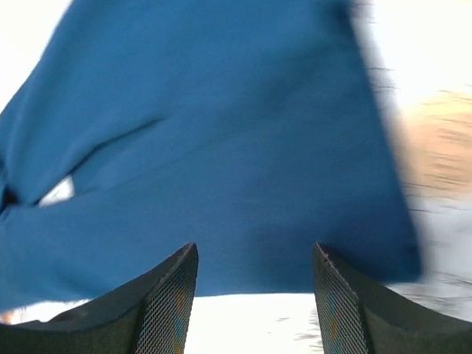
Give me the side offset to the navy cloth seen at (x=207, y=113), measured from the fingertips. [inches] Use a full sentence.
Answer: Measured left/right from the fingertips, the navy cloth seen at (x=207, y=113) sits 1.0 inches left.
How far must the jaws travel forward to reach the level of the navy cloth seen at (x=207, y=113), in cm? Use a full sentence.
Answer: The fingertips would draw even with the navy cloth seen at (x=207, y=113) after a forward move of 7.8 centimetres.
